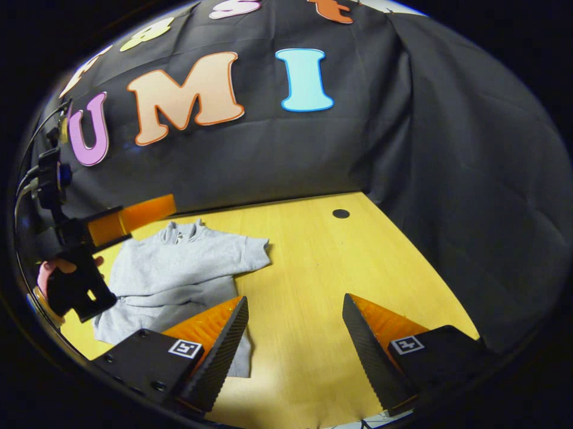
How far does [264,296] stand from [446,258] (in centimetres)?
77.4

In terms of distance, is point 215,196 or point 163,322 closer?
point 163,322

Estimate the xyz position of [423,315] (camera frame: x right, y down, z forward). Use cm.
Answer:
(24.4, 20.5, 23.1)

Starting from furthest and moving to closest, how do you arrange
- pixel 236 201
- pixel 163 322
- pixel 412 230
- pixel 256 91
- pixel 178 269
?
pixel 412 230, pixel 236 201, pixel 256 91, pixel 178 269, pixel 163 322

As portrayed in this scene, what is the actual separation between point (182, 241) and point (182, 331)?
1.573 ft

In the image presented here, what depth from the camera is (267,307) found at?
1.039 ft

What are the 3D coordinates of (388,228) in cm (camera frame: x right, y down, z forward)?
(28.5, 4.3, 48.3)

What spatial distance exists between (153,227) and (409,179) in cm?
110.2

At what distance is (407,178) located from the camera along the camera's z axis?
2.419 ft

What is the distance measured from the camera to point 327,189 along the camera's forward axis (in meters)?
0.69

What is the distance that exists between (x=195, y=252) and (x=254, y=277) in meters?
0.18

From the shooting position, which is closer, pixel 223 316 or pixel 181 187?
pixel 223 316

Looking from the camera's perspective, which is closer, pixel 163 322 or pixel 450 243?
pixel 163 322

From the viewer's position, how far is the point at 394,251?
397 millimetres

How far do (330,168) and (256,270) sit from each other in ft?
1.53

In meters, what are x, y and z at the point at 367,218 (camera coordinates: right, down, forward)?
(0.245, 0.014, 0.540)

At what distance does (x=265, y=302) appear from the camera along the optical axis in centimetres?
32.8

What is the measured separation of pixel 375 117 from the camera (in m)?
0.58

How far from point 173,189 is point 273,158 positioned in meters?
0.37

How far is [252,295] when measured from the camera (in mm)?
345

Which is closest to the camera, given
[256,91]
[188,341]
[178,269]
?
[188,341]

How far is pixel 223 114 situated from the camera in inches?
20.02

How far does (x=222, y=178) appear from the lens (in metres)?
0.61
